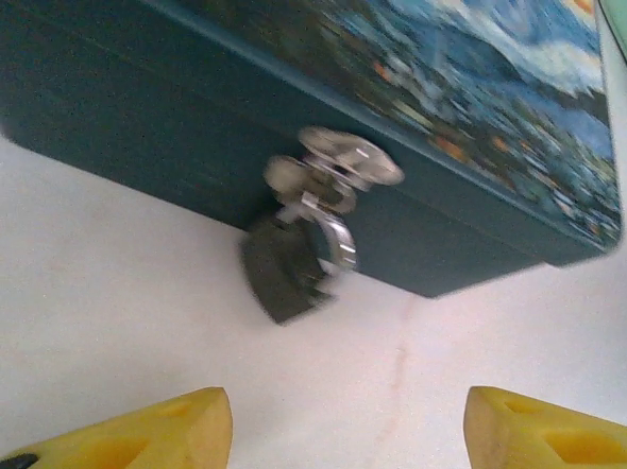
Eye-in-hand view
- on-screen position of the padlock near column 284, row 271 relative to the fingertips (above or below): Above
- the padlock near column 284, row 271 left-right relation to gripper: Left
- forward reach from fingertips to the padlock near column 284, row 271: 3.7 cm
